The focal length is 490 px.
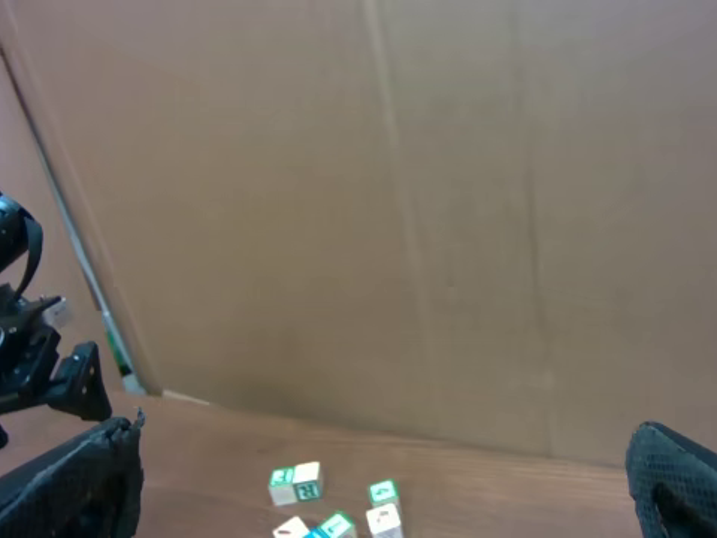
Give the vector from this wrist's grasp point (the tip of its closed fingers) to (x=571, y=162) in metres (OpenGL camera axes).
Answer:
(0.194, 0.135, -0.348)

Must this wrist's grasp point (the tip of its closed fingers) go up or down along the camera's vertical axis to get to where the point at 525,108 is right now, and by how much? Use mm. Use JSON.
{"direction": "up", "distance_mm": 187}

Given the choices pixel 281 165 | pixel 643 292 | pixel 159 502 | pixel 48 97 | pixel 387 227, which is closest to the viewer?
pixel 643 292

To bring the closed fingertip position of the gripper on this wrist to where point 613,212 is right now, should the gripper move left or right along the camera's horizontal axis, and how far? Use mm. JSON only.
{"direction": "right", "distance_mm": 234}

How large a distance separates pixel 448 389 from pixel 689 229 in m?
0.334

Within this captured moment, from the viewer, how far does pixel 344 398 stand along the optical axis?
2.385 feet

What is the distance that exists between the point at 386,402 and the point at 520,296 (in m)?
0.268

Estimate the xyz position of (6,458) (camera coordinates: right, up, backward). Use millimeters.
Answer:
(-587, -317, -854)

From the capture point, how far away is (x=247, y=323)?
2.568 ft

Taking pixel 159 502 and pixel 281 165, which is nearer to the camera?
pixel 281 165

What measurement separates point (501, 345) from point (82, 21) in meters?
0.750

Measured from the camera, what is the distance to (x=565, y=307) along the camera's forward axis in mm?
498

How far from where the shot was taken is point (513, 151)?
0.467 meters

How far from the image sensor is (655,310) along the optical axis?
1.483 feet

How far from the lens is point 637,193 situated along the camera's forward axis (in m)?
0.424

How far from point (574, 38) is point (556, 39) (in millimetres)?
15

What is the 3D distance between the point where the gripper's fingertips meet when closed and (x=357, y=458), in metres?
0.614

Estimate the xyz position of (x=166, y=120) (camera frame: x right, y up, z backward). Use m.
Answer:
(-0.273, 0.213, -0.712)

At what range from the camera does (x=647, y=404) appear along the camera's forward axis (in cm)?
49.1

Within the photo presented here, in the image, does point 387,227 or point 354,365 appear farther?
point 354,365

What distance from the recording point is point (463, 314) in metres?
0.565

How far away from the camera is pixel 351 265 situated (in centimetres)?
62.6

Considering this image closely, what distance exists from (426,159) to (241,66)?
10.51 inches

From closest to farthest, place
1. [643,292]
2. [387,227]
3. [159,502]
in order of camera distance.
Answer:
1. [643,292]
2. [387,227]
3. [159,502]

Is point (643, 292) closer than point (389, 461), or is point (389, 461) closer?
point (643, 292)

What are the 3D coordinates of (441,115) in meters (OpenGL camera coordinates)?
(0.086, 0.157, -0.491)

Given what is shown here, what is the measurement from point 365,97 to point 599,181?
0.259m
